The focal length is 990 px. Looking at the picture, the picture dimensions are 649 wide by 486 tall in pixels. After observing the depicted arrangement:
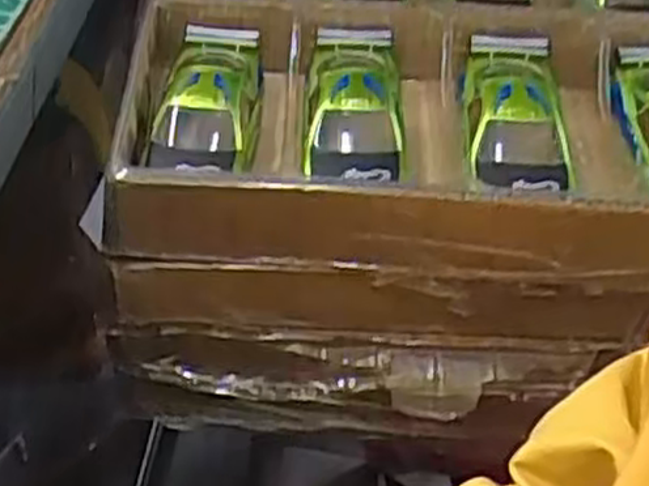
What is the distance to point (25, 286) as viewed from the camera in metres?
1.154

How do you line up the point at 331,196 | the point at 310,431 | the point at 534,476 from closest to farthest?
the point at 534,476 → the point at 331,196 → the point at 310,431

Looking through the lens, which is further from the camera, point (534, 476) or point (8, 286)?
point (8, 286)

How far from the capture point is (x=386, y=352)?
515 millimetres

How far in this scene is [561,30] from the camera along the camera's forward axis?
53.6 cm

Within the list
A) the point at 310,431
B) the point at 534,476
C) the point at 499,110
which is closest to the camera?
the point at 534,476

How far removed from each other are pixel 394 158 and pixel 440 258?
0.185 feet

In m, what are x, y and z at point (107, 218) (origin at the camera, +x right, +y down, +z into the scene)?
(-0.101, -0.011, 0.455)

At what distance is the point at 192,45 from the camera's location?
53.7 centimetres

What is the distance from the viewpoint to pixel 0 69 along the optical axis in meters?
0.386

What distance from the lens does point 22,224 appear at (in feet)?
3.608

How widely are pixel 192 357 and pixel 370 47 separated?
0.192m

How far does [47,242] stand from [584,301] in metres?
0.774

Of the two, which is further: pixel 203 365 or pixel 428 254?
pixel 203 365

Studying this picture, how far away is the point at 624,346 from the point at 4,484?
33.90 inches

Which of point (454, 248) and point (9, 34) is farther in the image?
point (454, 248)

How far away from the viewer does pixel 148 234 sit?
0.456 m

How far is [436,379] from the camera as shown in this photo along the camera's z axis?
527mm

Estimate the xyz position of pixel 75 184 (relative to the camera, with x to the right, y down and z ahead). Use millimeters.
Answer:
(-280, -66, 1088)

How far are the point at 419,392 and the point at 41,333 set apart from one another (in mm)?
783

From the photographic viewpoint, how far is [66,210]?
1.107m

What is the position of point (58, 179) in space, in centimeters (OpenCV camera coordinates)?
(-29.4, -7.1, 106.9)

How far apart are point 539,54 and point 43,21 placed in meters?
0.263
